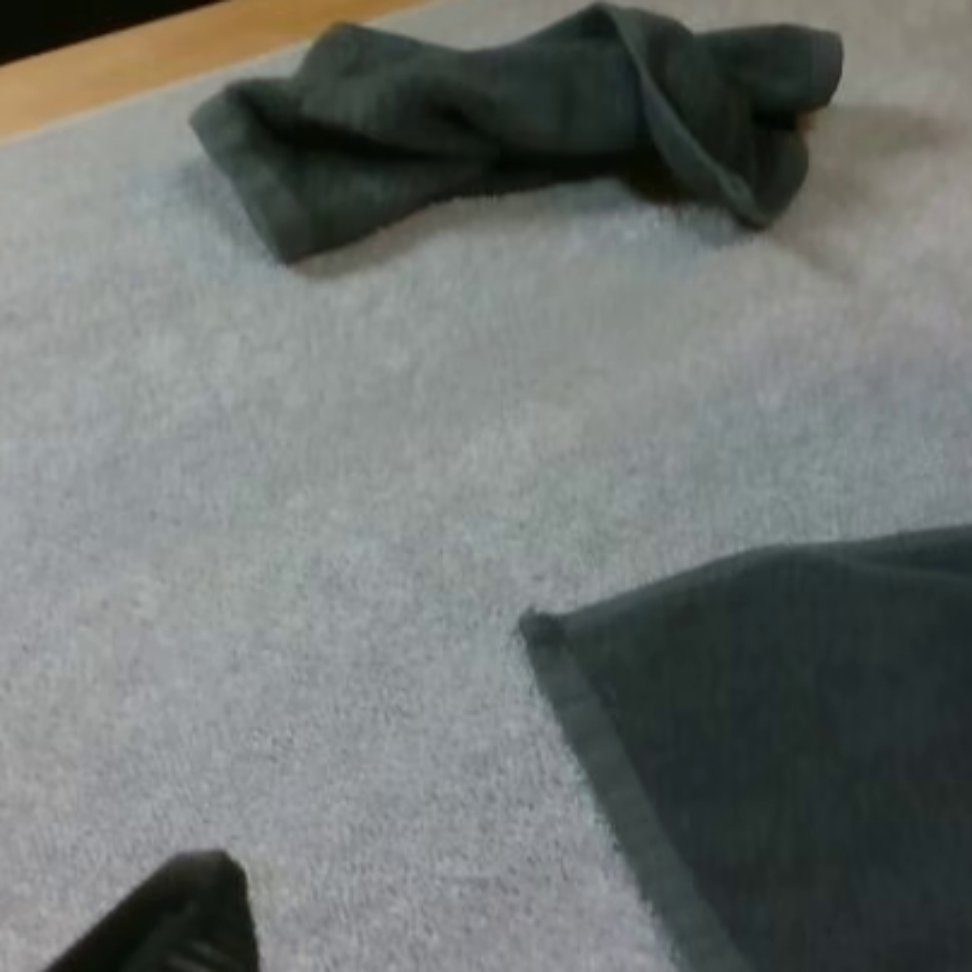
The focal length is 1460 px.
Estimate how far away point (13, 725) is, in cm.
42.0
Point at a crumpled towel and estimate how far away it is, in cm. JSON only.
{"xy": [518, 109], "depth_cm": 58.0}
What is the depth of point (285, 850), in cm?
40.1
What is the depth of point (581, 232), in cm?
59.4
